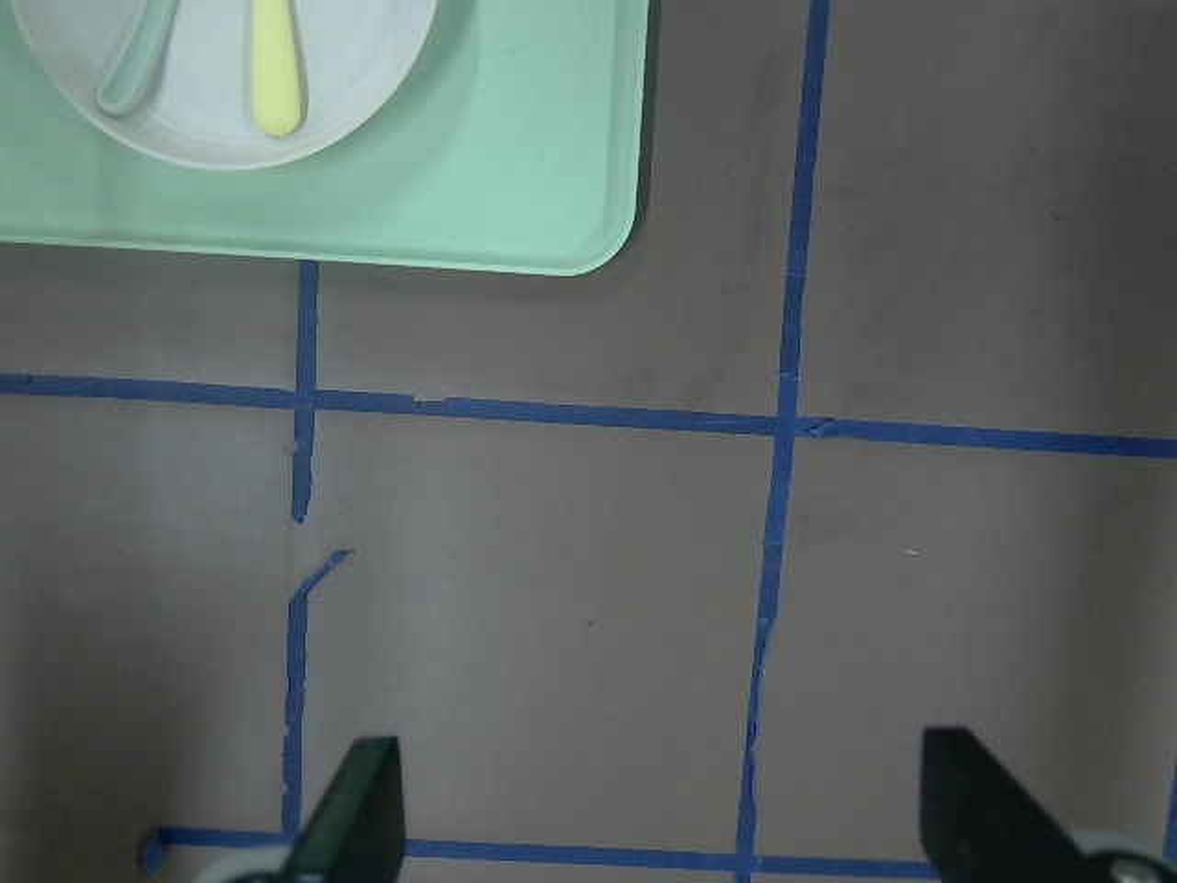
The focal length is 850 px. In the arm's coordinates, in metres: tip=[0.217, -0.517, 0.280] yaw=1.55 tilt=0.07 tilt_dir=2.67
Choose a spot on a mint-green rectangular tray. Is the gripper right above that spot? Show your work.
Mint-green rectangular tray: pixel (497, 164)
Spot straight below the gripper: (604, 536)
Gap right in the picture ≈ -0.049 m
Gap up in the picture ≈ 0.184 m
Picture right, in the arm's axes = (cos(yaw), sin(yaw)) = (cos(1.55), sin(1.55)) = (0.021, 1.000)
Picture up, in the arm's axes = (-sin(yaw), cos(yaw)) = (-1.000, 0.021)
Move = gap right · picture right + gap up · picture up = -0.049 · (0.021, 1.000) + 0.184 · (-1.000, 0.021) = (-0.185, -0.045) m
Target = tip + move = (0.217, -0.517) + (-0.185, -0.045) = (0.032, -0.562) m
Length of the move = √((-0.185)² + (-0.045)²) = 0.190 m
Lined up (within 0.02 m)? 0.190 ≥ 0.02, so no
